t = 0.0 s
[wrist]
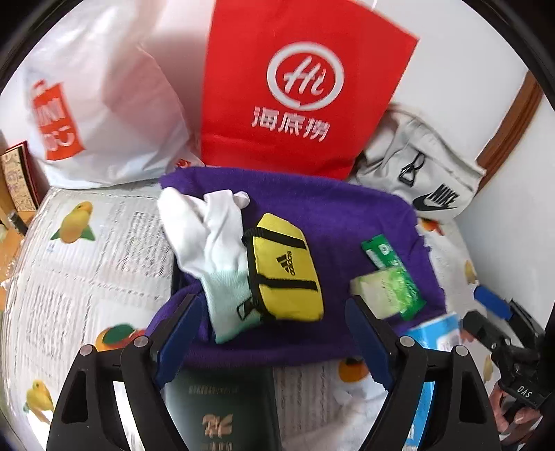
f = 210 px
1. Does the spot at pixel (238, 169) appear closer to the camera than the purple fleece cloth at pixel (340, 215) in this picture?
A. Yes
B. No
A
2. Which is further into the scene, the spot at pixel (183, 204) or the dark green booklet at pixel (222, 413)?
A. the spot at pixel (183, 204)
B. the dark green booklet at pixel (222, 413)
A
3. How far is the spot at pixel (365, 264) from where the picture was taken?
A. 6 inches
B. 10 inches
B
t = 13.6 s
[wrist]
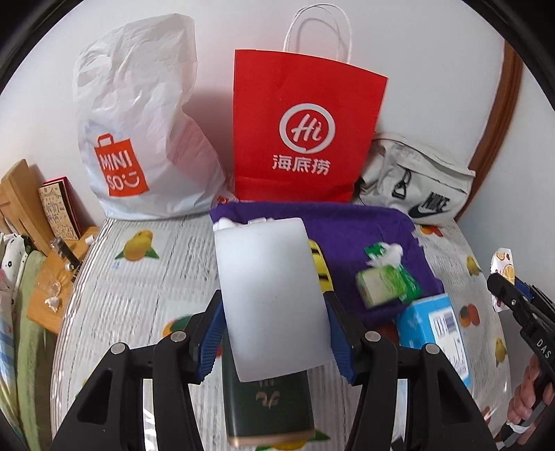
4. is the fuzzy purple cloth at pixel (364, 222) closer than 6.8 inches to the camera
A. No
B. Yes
A
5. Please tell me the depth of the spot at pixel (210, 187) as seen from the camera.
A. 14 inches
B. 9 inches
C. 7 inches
A
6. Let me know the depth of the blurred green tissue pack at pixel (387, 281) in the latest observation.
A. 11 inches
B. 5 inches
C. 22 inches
A
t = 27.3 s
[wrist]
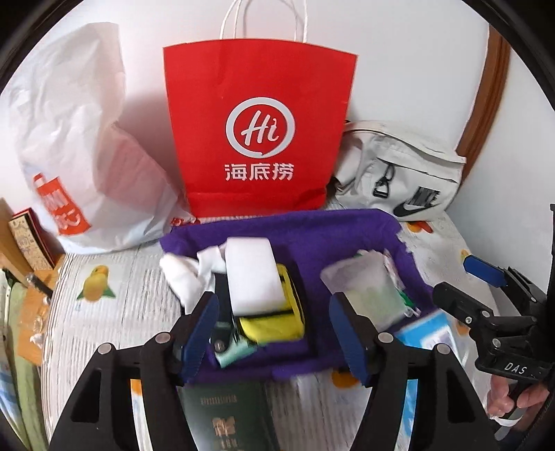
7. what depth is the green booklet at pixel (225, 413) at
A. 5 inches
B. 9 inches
A
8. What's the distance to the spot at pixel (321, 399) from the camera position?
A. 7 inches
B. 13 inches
A
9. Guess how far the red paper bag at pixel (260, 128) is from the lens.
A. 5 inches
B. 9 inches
B
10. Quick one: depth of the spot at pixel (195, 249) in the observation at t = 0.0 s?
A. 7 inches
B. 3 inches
A
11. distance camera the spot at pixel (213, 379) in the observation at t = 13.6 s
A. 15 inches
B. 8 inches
B
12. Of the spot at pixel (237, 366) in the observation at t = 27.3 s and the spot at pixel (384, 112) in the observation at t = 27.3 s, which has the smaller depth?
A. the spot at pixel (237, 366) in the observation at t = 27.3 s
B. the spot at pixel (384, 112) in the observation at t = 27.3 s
A
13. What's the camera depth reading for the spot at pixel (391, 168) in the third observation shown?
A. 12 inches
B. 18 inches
A
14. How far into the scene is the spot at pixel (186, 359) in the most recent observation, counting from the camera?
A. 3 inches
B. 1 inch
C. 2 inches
A
